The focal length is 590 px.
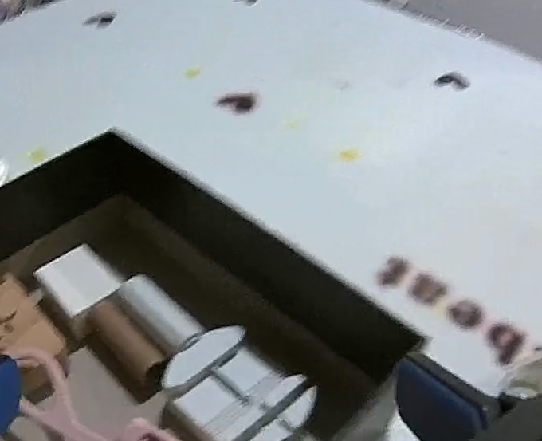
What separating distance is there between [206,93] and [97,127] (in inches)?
3.74

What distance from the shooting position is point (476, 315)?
0.316 m

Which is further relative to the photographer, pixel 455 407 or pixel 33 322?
pixel 33 322

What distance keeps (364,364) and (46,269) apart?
0.546ft

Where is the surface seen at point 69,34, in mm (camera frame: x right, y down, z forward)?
(-199, -186, 549)

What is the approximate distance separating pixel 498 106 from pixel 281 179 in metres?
0.224

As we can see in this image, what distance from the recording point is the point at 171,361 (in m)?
0.264

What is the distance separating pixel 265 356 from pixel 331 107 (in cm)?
25.4

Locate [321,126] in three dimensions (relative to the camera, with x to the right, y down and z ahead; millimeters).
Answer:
(39, -71, 445)

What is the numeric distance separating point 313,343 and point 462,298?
0.106 metres

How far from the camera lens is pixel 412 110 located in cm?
47.1

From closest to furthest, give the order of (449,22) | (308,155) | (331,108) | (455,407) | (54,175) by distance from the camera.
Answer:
(455,407) → (54,175) → (308,155) → (331,108) → (449,22)

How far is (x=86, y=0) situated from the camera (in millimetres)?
623

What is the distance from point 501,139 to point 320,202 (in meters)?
0.175

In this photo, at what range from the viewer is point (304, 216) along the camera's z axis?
0.369 m

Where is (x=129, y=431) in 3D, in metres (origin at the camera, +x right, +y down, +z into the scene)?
(-0.052, 0.080, 0.210)

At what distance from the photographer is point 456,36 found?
1.918ft

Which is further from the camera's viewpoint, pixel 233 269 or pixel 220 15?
pixel 220 15

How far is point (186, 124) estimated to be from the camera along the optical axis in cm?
43.7

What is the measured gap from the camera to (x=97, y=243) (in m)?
0.321

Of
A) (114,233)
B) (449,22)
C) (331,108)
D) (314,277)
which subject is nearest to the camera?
(314,277)

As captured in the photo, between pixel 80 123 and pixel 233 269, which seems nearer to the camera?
pixel 233 269

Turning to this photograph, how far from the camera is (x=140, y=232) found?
32.8cm
